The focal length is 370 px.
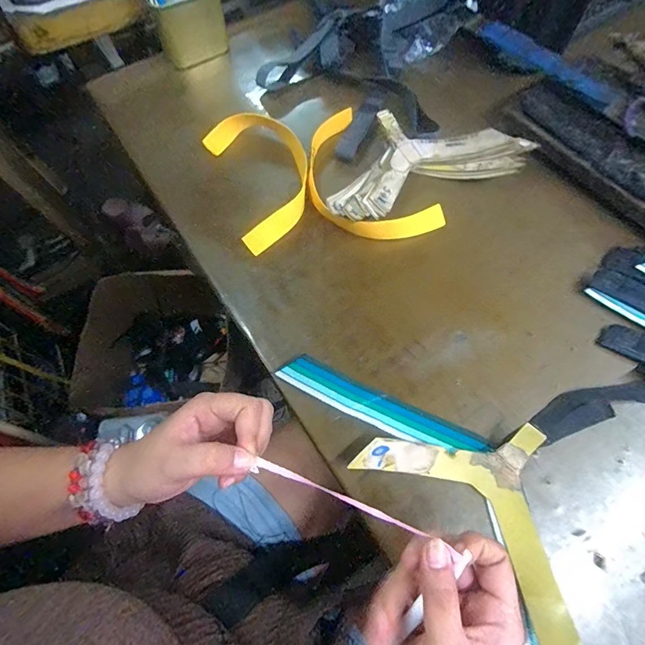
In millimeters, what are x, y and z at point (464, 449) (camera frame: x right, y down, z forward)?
(121, 109, 317)

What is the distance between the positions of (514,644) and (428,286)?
0.952 ft

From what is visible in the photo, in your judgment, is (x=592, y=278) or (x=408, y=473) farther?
(x=592, y=278)

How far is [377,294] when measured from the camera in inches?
15.54

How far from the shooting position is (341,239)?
1.400 feet

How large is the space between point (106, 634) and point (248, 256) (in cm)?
33.1

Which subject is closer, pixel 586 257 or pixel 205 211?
pixel 586 257

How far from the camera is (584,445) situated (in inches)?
12.67

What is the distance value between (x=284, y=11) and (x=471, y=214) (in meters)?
0.499

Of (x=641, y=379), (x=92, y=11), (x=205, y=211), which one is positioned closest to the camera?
(x=641, y=379)

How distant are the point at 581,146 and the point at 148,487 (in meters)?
0.547

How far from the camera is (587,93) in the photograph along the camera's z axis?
1.406ft

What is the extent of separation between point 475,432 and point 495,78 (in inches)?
18.55

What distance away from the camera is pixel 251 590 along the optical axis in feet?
1.100

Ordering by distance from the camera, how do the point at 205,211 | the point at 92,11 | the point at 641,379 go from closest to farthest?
the point at 641,379, the point at 205,211, the point at 92,11

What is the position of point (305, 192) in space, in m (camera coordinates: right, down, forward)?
(-0.020, -0.153, 0.435)

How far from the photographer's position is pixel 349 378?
0.356 meters

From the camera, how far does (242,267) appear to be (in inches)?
16.40

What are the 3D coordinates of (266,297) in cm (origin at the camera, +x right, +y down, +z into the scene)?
(-6.1, -2.7, 40.2)

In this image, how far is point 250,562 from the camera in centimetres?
36.4

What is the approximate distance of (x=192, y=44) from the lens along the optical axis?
56.8 centimetres

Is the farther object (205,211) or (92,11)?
(92,11)

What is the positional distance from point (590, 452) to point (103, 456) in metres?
0.386
